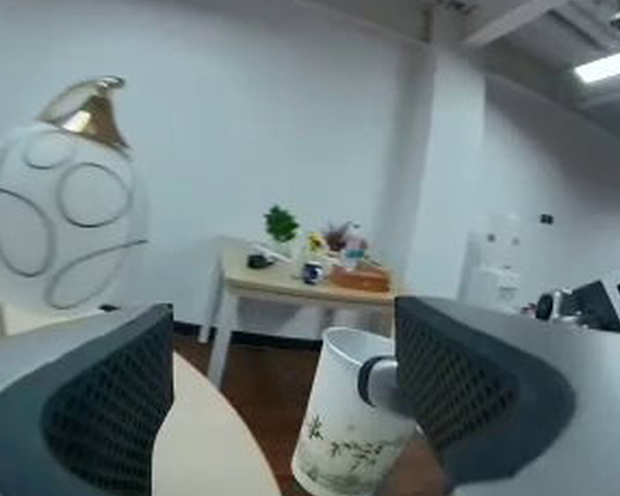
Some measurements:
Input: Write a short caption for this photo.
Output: Robot gripper in a white-walled room
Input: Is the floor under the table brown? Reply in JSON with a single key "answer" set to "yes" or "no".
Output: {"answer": "yes"}
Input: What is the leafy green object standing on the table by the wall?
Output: A plant
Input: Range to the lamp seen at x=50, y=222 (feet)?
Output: That's 0.5 feet.
